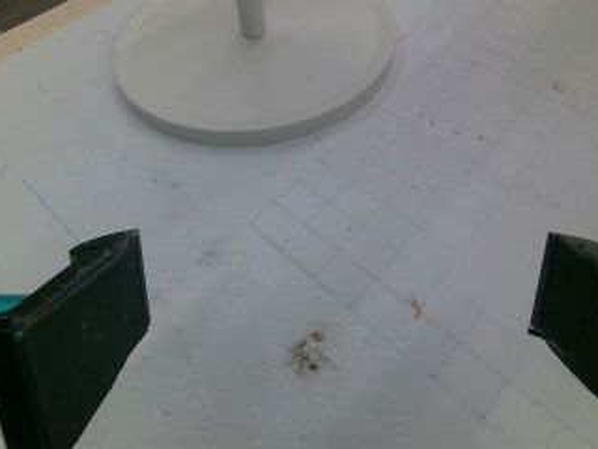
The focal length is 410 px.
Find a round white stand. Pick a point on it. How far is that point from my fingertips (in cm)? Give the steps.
Where the fingertips would meet: pixel (333, 251), depth: about 11.4 cm
Round white stand: pixel (234, 90), depth: about 27.2 cm
Ahead = object depth - fingertip depth = 27.2 - 11.4 = 15.8 cm
Right of the fingertips: about -5.3 cm
Down from the fingertips: about -9.7 cm
Distance = sqrt(ahead^2 + right^2 + down^2) = sqrt(15.8^2 + (-5.3)^2 + (-9.7)^2) = 19.3 cm
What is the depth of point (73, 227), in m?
0.236
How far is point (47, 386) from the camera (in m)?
0.061
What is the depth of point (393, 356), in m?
0.186
